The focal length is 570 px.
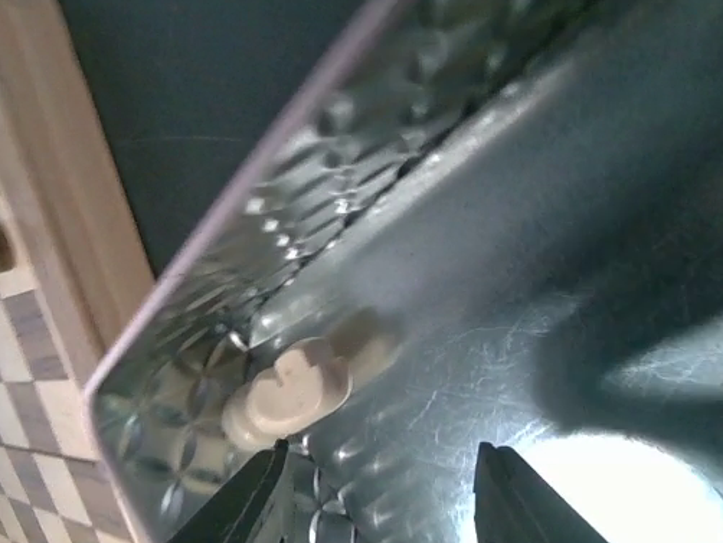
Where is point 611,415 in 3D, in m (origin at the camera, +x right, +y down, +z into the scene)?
(0.043, 0.025, 0.095)

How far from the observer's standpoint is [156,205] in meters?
0.162

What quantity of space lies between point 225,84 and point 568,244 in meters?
0.086

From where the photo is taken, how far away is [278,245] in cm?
9.8

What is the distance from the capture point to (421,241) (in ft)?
0.355

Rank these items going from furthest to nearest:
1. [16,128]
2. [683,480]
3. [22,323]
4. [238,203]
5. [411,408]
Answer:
1. [22,323]
2. [16,128]
3. [411,408]
4. [683,480]
5. [238,203]

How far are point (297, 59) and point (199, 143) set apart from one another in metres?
0.040

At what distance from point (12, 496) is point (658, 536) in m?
0.272

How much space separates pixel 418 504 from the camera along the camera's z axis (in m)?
0.128

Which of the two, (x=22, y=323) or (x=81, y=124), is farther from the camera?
(x=22, y=323)

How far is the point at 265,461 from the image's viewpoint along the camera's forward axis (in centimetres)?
8.3

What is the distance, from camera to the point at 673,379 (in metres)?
0.087

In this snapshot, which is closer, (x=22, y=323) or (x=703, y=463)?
(x=703, y=463)

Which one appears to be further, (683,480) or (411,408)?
(411,408)

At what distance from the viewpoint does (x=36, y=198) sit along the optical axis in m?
0.153

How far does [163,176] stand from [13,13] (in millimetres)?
59

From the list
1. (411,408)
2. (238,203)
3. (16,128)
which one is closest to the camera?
(238,203)

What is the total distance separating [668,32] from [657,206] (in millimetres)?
24

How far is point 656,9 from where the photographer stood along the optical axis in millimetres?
75

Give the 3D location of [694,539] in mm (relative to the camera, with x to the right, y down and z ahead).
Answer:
(56, 45, 92)

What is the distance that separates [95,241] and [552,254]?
0.419 ft

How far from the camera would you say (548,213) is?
3.60 inches

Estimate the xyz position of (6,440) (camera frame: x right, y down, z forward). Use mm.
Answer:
(-148, 70, 234)
